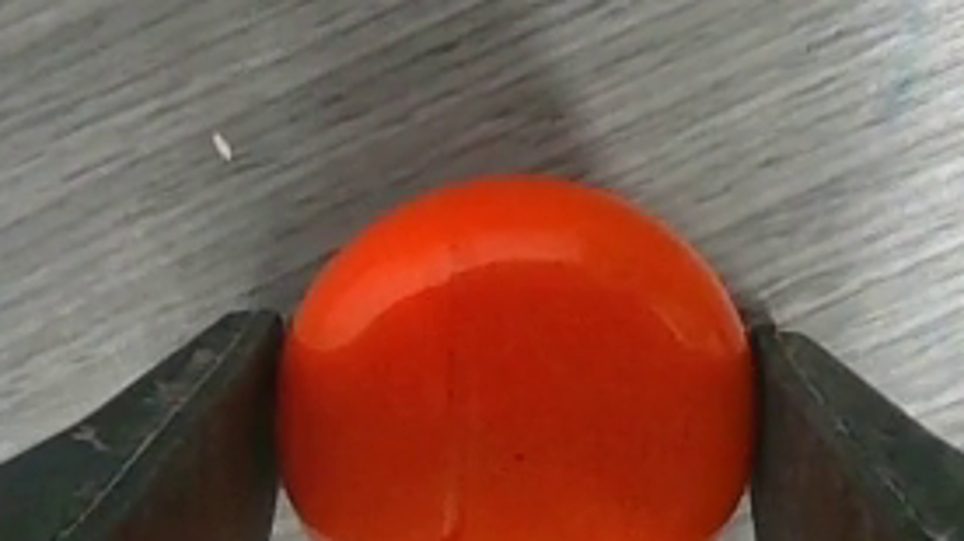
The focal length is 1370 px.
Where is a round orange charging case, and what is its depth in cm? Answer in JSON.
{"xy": [515, 371], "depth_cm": 13.0}
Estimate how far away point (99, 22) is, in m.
0.141
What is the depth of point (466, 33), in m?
0.141
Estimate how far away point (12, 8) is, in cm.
14.1
